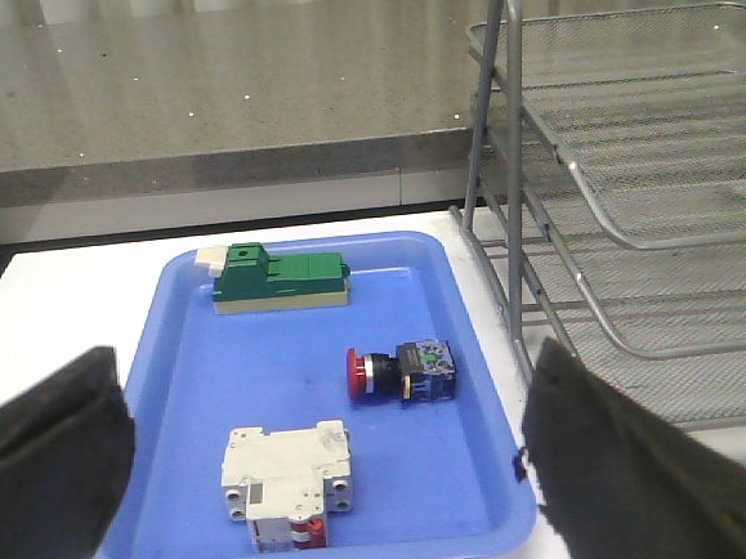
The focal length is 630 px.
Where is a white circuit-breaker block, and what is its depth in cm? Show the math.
Position in the image: (284, 478)
Opposite edges: (225, 492), (351, 482)
Span in the image = sqrt((351 - 225)^2 + (492 - 482)^2) = 126 px
Real span: about 7.4 cm
Depth = focal length * real span / span in the image = 630 * 7.4 / 126 = 37.0 cm
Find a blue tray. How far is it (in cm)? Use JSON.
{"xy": [438, 495], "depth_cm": 39.6}
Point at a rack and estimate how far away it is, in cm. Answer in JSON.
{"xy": [612, 117], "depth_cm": 48.1}
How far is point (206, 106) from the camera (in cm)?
73.8
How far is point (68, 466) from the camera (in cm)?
8.6
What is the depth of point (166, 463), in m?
0.429
